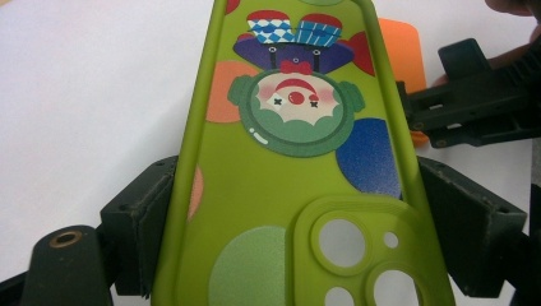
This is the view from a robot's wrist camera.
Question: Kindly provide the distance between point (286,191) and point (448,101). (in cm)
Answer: 9.9cm

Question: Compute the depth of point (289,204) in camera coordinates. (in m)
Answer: 0.078m

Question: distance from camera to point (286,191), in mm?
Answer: 80mm

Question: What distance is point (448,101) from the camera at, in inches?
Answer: 5.1in

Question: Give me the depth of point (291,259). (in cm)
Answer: 7.1cm

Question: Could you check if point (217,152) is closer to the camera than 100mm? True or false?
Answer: true

